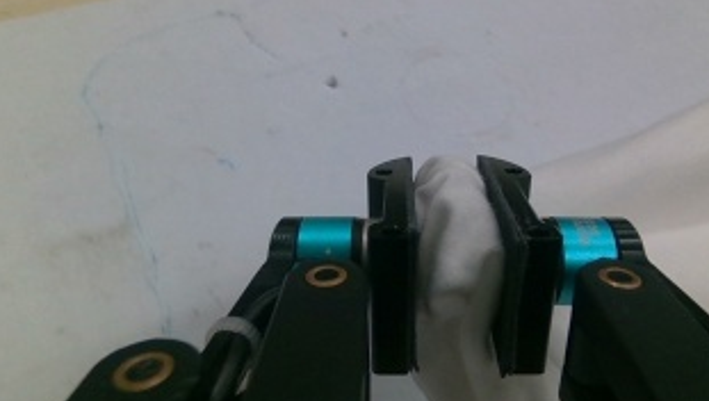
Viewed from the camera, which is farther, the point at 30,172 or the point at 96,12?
the point at 96,12

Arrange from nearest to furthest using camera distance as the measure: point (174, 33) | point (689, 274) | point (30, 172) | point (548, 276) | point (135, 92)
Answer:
point (548, 276) < point (689, 274) < point (30, 172) < point (135, 92) < point (174, 33)

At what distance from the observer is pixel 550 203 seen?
0.18 metres

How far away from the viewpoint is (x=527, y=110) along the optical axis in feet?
0.68

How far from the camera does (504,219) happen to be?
0.09m

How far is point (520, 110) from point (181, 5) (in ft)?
0.54

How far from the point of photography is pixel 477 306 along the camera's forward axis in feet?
0.29

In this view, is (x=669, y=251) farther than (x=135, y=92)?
No

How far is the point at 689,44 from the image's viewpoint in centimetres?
23.3

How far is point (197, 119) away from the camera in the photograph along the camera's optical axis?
0.20m

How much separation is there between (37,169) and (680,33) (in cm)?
29.5

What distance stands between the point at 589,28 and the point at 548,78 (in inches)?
1.87

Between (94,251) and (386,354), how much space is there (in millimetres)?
124

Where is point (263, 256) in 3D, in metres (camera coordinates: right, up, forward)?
(-0.030, -0.019, 0.170)

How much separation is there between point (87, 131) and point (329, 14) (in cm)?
11.7

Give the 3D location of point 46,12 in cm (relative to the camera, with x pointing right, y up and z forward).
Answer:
(-13.8, 8.5, 23.5)

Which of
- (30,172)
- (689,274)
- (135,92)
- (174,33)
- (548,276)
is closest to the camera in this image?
(548,276)

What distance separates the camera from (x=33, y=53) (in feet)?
0.73

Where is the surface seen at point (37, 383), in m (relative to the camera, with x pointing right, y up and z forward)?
(-0.089, -0.052, 0.148)

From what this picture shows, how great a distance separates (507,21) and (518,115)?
6.2 centimetres

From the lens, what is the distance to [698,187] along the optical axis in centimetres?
18.6

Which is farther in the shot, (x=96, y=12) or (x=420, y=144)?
(x=96, y=12)

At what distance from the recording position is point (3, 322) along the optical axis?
6.22 inches
